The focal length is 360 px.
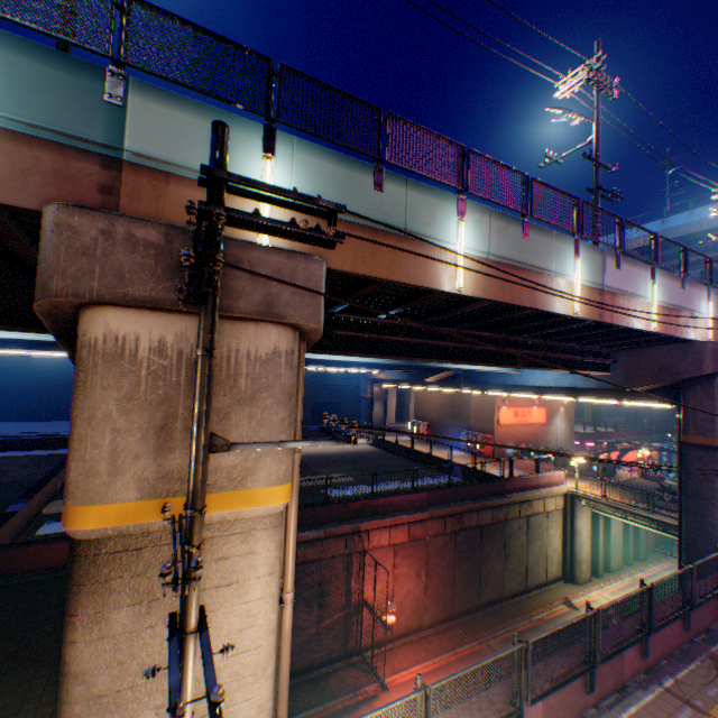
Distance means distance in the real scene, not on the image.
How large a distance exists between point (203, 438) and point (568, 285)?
38.6ft

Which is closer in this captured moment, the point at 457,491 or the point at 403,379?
the point at 457,491

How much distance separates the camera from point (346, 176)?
25.7 ft

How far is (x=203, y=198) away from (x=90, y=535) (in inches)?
223

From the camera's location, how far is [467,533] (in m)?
20.4

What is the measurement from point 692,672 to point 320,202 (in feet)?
46.0

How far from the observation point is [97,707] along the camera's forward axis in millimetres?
5023

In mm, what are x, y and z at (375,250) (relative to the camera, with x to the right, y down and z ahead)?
(370, -2462, 8164)

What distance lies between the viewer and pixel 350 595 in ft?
55.4

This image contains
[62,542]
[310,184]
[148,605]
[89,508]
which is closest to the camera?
[89,508]

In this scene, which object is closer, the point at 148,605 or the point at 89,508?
the point at 89,508

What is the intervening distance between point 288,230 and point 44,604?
13.2m

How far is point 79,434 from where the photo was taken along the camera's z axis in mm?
5035

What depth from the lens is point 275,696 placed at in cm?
713

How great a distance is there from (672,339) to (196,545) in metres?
20.4

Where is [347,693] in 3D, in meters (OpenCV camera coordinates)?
(-0.49, 13.87, 14.87)

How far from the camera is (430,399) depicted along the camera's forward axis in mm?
41250

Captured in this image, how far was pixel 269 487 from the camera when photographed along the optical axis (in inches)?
243

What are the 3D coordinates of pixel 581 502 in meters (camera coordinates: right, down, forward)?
(14.59, 9.37, 23.52)

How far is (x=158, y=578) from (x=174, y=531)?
1.82 metres

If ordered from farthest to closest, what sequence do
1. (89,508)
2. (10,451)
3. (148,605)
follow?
(10,451) > (148,605) > (89,508)

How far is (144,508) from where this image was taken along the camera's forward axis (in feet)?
17.4

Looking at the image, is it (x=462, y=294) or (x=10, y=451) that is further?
(x=10, y=451)
